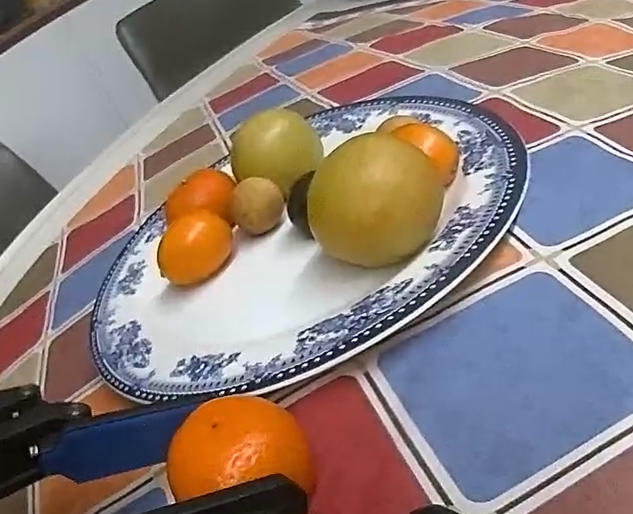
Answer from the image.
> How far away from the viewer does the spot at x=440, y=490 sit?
About 5.1 inches from the camera.
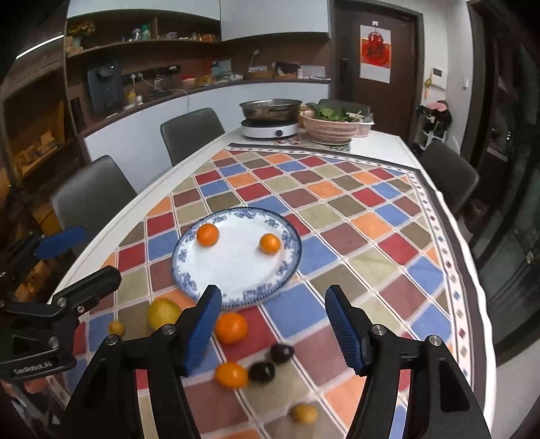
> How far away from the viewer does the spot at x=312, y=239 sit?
About 14.1 inches from the camera.
